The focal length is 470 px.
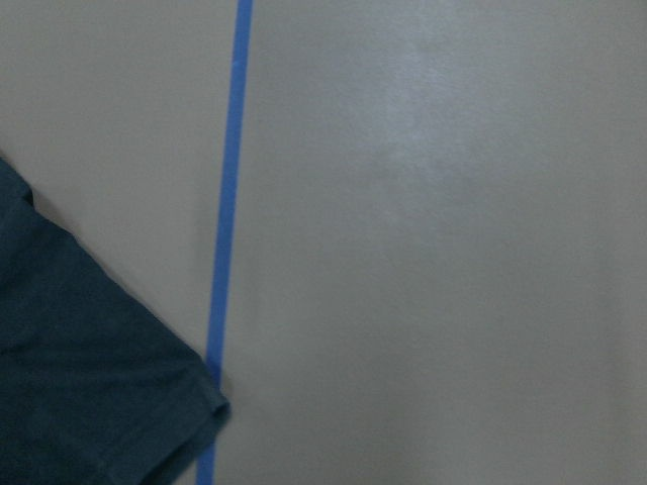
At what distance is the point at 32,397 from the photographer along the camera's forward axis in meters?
0.266

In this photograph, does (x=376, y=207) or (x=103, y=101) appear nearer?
(x=376, y=207)

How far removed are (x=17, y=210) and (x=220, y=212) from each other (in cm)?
12.5

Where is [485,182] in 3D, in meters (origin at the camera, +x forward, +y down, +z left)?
(0.263, -0.033, -0.091)

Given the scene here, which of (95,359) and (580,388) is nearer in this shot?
(580,388)

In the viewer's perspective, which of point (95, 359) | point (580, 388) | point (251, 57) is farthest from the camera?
point (251, 57)

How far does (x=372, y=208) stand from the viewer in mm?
267

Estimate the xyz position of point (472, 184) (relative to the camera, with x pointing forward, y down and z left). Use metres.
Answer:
(0.264, -0.032, -0.083)

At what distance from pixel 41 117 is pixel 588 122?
0.334 metres

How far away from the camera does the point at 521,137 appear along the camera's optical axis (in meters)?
0.267

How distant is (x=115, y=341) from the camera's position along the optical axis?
267mm

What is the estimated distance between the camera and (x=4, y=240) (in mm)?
281

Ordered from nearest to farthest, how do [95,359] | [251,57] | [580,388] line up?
[580,388] → [95,359] → [251,57]

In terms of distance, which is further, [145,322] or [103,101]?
[103,101]

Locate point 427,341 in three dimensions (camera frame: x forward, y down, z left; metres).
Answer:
(0.250, 0.054, -0.055)

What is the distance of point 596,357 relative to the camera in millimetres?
242

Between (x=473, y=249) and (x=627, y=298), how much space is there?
3.25 inches

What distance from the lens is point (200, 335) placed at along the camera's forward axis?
264 millimetres

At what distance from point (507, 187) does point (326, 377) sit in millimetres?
146

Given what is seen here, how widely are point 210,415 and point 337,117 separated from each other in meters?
0.184

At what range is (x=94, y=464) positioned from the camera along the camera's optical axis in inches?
10.00

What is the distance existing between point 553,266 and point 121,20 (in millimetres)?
308

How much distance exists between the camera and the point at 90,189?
0.288 m
